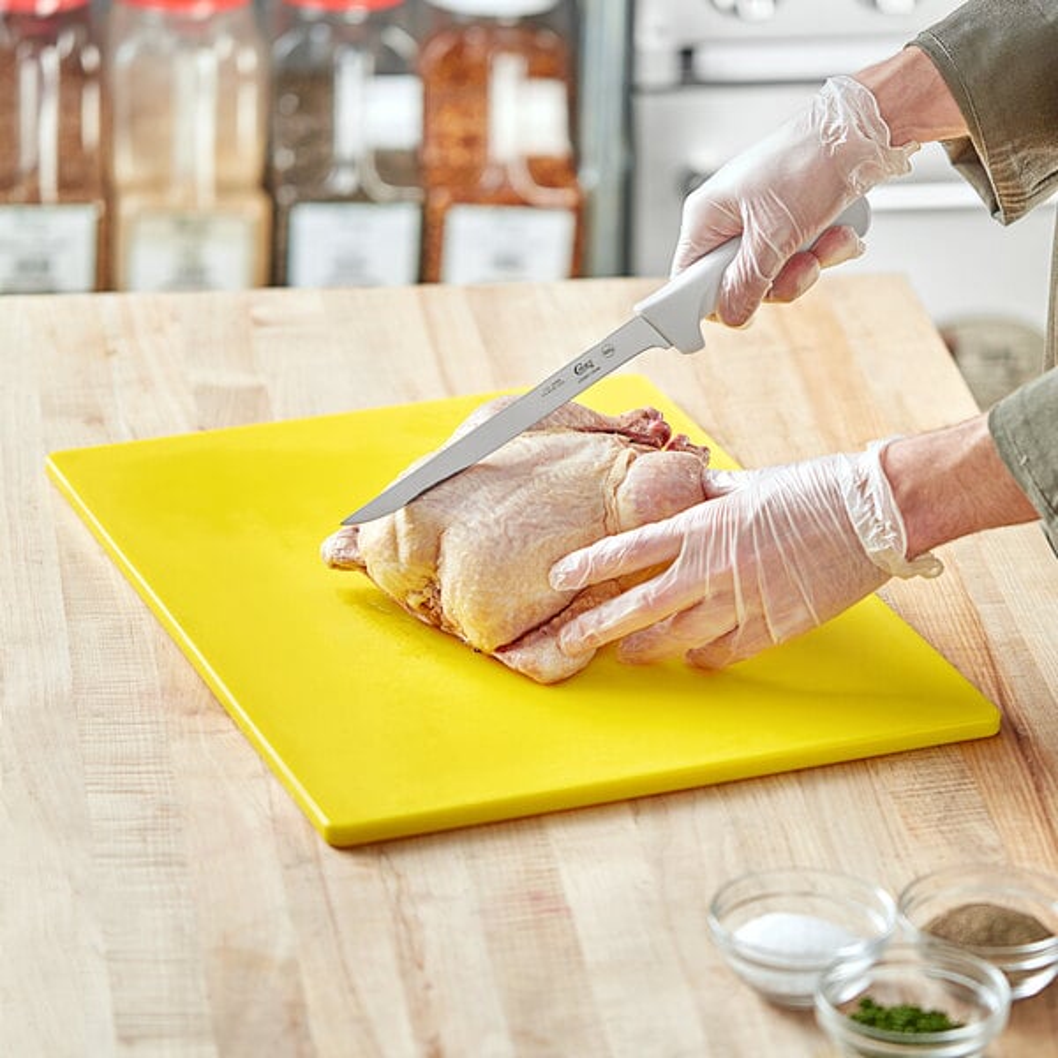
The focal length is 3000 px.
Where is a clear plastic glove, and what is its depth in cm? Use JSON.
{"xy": [745, 563], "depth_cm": 151.7}
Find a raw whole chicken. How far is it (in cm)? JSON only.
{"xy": [526, 528], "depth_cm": 157.9}
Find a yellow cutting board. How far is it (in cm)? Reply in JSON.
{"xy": [422, 686], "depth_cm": 153.6}
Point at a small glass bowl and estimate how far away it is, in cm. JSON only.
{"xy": [797, 928], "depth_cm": 132.6}
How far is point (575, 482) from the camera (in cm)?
160.1
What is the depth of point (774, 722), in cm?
151.1
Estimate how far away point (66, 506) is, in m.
1.717
